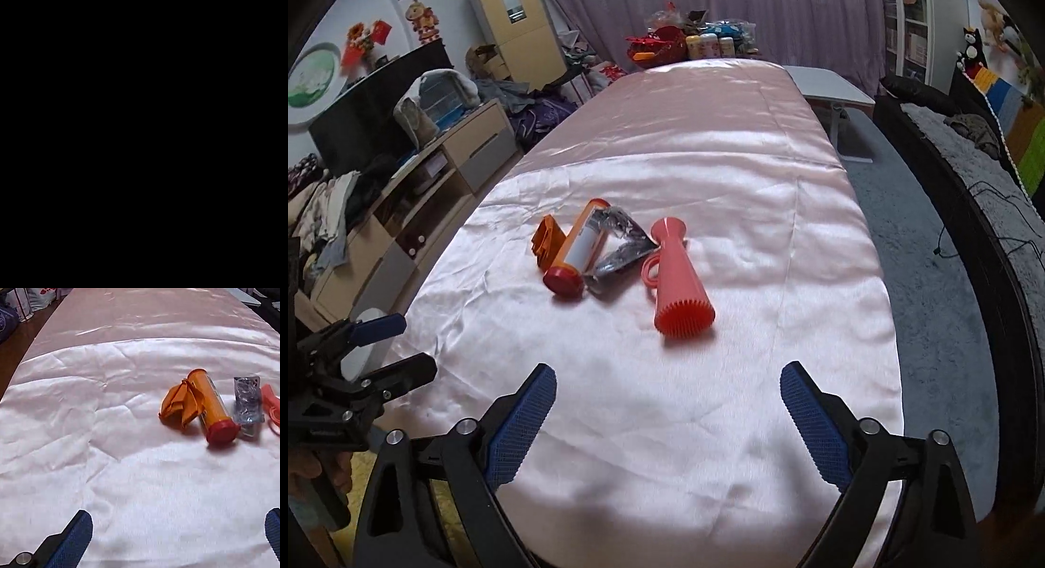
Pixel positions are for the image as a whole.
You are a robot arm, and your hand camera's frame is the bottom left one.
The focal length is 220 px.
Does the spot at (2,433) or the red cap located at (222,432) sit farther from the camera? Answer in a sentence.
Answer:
Between the red cap located at (222,432) and the spot at (2,433), the one that lies farther from the camera is the spot at (2,433).
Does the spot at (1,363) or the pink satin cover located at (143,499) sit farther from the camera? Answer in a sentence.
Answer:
Between the pink satin cover located at (143,499) and the spot at (1,363), the one that lies farther from the camera is the spot at (1,363).
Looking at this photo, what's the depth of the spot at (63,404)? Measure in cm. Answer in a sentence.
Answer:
The z-distance from the camera to the spot at (63,404) is 26.3 cm.
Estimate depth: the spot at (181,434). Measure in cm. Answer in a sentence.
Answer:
The estimated depth of the spot at (181,434) from the camera is 22.5 cm.
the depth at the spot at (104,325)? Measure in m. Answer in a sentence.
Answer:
Looking through the camera, the spot at (104,325) is about 0.404 m away.
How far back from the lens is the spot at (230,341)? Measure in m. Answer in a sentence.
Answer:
The depth of the spot at (230,341) is 0.347 m.
